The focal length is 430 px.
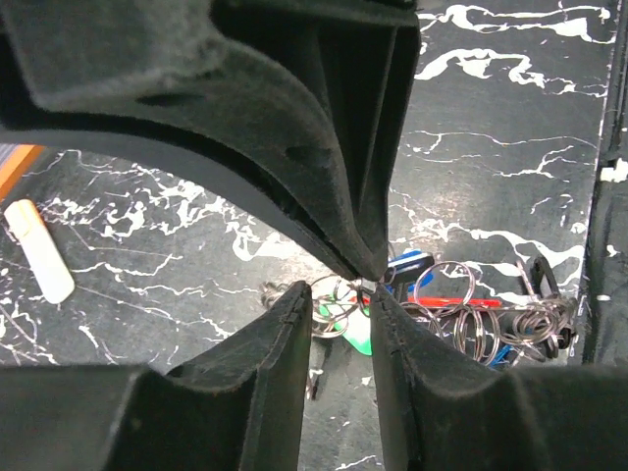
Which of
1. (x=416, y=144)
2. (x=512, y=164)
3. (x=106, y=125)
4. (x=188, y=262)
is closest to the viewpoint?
(x=106, y=125)

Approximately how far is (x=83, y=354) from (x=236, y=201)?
0.286 metres

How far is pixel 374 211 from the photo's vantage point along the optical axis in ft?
0.418

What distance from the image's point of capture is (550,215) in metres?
0.224

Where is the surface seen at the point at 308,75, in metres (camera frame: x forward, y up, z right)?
(0.068, 0.026, -0.001)

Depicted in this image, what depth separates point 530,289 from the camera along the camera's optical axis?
0.707ft

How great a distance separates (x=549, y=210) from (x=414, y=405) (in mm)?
211

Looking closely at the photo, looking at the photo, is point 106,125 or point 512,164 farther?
point 512,164

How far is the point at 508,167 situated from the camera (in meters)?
0.243

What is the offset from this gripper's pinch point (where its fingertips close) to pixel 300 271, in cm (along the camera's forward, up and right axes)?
(12.6, -0.4, -1.7)

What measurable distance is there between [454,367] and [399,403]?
0.012 meters

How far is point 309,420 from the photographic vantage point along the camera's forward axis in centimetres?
24.0

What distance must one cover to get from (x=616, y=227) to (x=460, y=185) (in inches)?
3.36

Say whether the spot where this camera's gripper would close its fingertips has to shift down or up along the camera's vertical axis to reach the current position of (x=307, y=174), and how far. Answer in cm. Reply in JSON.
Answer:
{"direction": "up", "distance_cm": 3.1}

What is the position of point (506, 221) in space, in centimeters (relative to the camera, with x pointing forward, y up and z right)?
(23.3, 0.8, 10.9)

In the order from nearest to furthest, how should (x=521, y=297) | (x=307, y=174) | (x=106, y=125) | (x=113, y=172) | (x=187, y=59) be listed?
(x=187, y=59) < (x=106, y=125) < (x=307, y=174) < (x=521, y=297) < (x=113, y=172)

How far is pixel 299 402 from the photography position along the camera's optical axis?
4.48 inches

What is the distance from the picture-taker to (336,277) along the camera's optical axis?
26.2cm

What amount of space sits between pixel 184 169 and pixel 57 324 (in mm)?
326

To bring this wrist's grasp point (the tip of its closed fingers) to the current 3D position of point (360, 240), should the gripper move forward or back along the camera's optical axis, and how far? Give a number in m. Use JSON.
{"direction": "back", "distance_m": 0.032}

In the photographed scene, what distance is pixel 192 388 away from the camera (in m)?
0.043

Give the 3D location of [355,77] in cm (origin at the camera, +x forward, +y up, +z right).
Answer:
(10.2, 3.8, 1.0)

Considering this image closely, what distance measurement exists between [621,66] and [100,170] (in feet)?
1.322

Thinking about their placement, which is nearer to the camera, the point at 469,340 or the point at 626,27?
the point at 469,340

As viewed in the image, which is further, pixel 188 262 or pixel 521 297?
pixel 188 262

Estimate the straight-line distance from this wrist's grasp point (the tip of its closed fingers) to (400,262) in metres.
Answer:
0.097

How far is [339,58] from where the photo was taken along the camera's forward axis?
0.101 m
